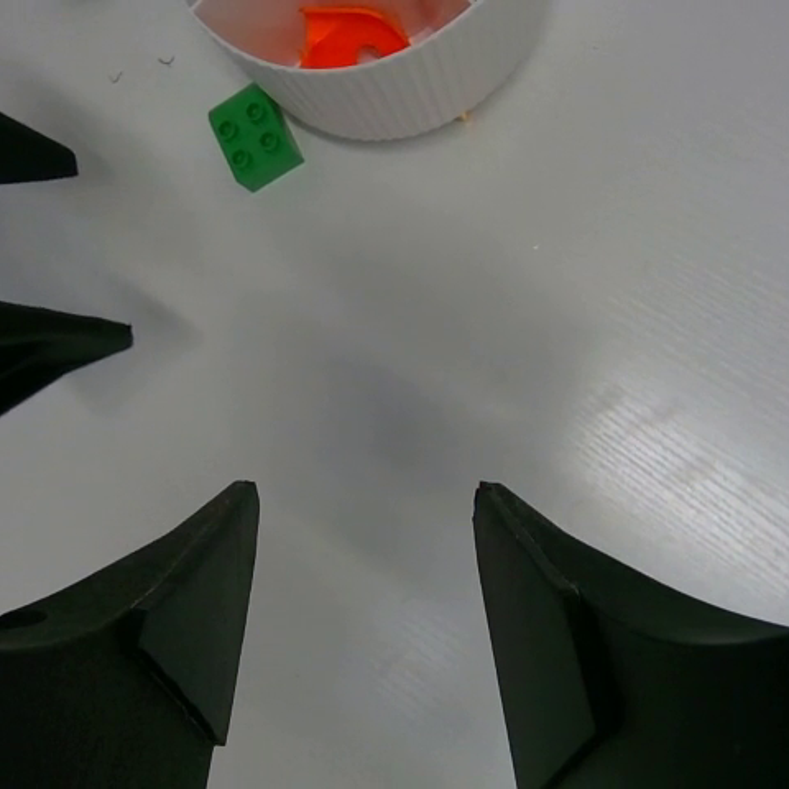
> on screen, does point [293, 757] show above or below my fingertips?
below
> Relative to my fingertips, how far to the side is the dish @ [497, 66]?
right by 5.4 cm
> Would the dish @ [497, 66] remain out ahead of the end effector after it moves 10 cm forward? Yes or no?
yes
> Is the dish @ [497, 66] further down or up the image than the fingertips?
up
